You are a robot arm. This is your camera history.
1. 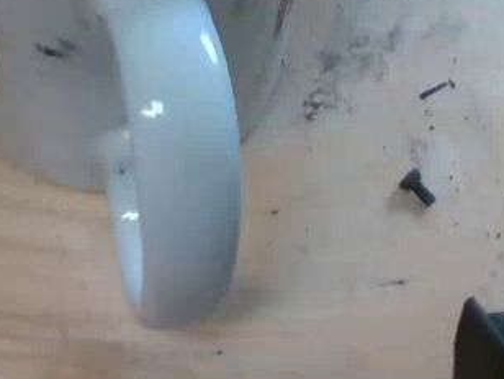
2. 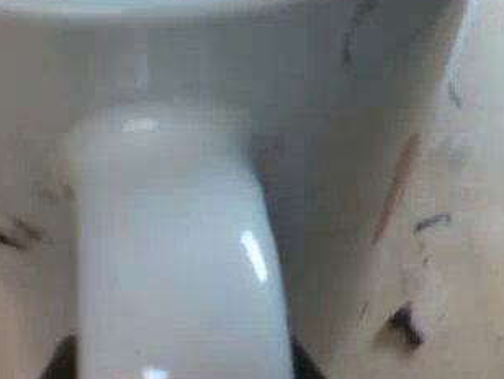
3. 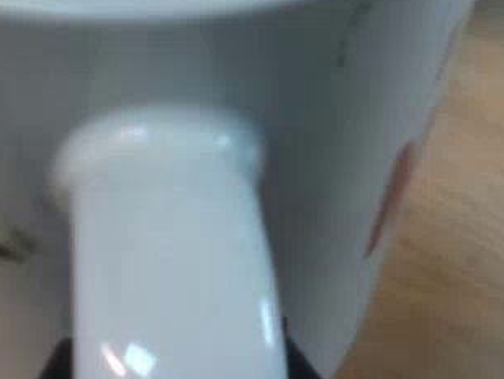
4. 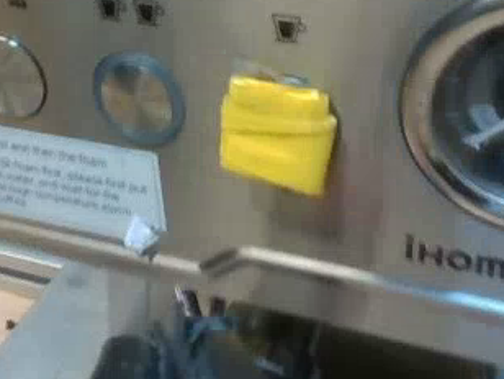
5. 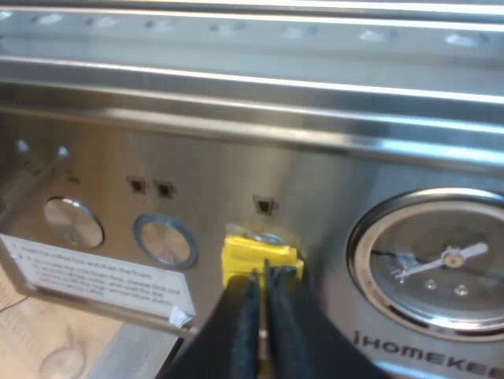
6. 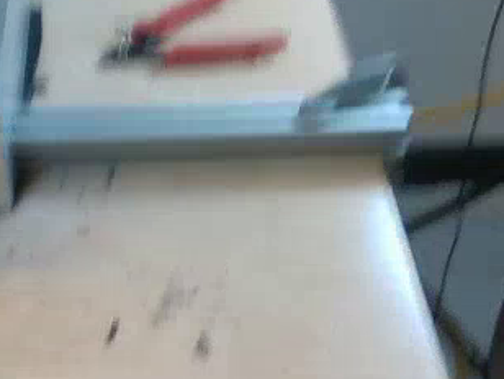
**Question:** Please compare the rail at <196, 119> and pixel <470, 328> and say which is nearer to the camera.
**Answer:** the rail at <196, 119>

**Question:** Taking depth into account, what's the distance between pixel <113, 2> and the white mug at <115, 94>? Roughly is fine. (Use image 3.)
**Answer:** ~0.01 meters

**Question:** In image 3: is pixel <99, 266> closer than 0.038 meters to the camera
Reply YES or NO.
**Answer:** NO

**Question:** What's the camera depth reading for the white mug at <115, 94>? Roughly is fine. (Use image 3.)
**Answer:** ~0.09 meters

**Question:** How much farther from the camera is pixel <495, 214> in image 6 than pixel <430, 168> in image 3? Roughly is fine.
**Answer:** 1.47 meters

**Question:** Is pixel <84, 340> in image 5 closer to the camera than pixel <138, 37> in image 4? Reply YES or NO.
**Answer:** NO

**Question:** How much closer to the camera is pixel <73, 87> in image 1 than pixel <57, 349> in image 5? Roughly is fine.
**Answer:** 0.25 meters

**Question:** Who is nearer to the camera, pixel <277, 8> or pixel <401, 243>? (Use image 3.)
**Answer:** pixel <277, 8>

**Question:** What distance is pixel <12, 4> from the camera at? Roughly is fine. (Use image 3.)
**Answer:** ~0.09 meters

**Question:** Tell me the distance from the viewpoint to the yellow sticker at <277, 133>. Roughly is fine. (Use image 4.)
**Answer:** ~0.19 meters

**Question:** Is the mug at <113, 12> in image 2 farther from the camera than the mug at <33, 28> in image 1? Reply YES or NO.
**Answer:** NO

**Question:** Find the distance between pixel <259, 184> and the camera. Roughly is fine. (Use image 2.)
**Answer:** ~0.10 meters

